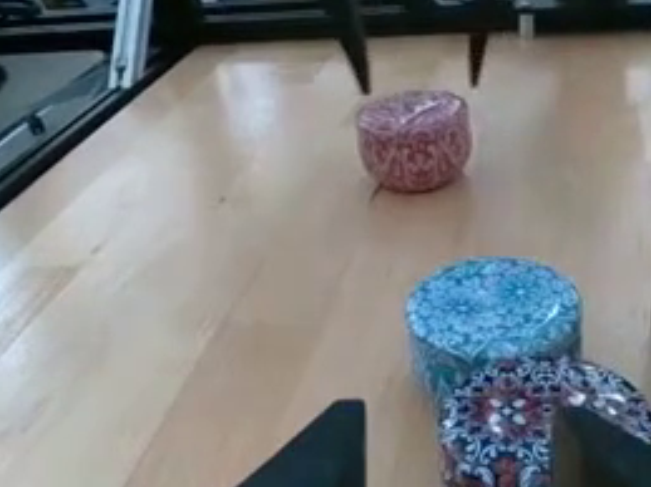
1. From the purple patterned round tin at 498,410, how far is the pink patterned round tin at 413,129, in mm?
The pink patterned round tin at 413,129 lies at a distance from the purple patterned round tin at 498,410 of about 223 millimeters.
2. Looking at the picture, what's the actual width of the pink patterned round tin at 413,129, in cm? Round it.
The width of the pink patterned round tin at 413,129 is 6 centimeters.
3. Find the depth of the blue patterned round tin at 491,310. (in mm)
From the lens, the blue patterned round tin at 491,310 is about 284 millimeters away.
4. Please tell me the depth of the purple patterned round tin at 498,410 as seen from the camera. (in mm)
The z-distance from the camera to the purple patterned round tin at 498,410 is 237 millimeters.
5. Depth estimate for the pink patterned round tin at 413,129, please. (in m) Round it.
The range from the camera to the pink patterned round tin at 413,129 is 0.42 meters.
